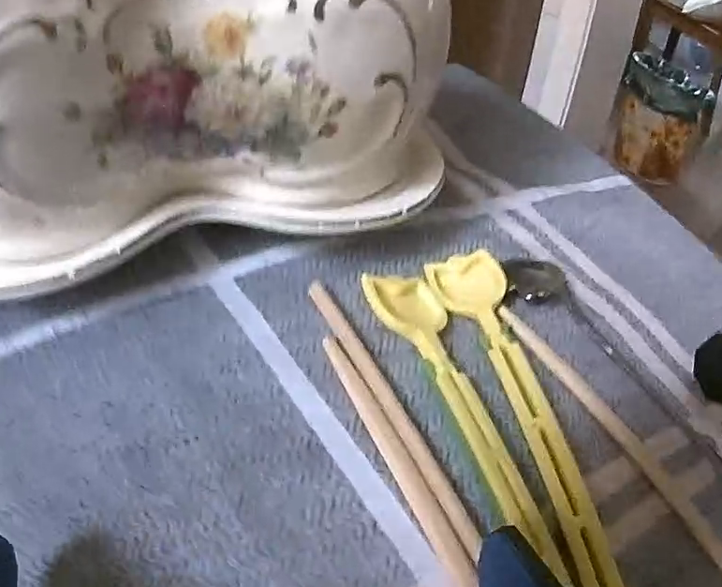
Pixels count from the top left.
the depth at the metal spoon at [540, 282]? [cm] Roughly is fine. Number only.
19
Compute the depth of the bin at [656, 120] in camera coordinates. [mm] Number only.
1304
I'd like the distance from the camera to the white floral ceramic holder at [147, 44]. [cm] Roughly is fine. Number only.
12
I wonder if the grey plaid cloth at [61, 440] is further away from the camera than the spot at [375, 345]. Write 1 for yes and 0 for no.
0
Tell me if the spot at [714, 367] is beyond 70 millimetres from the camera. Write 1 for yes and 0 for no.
1
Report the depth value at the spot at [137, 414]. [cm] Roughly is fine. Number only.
14
